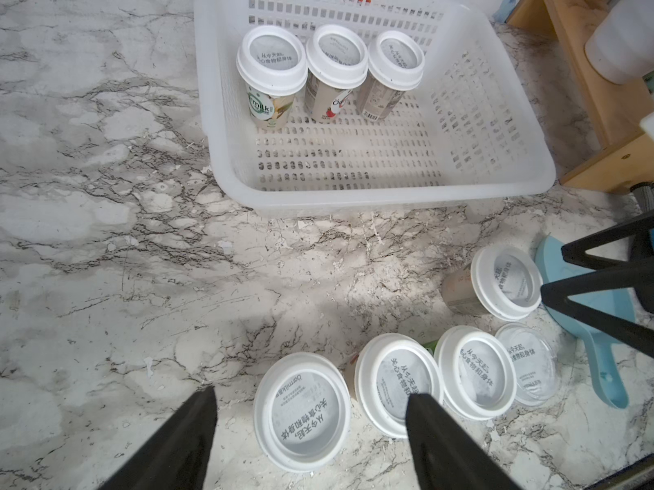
Question: Of point [97, 281] and point [279, 30], which one is farther from the camera?
Answer: point [279, 30]

Question: Along the viewing direction, how far away is point [171, 72]? Measure in m. No need to be exact.
Answer: 0.33

Question: From the viewpoint of this shot, is point [453, 66] under 0.5 m away? Write 1 for yes and 0 for no.
Answer: 1

Question: Point [84, 258] — depth? Measure in m. No need to be exact.
Answer: 0.24

Question: Calculate the distance from point [97, 281] to point [215, 419]. Measure in m. No need to be exact.
Answer: 0.22

Question: Please report the distance between the lens and point [215, 419]. Measure in m. No need to be exact.
Answer: 0.10

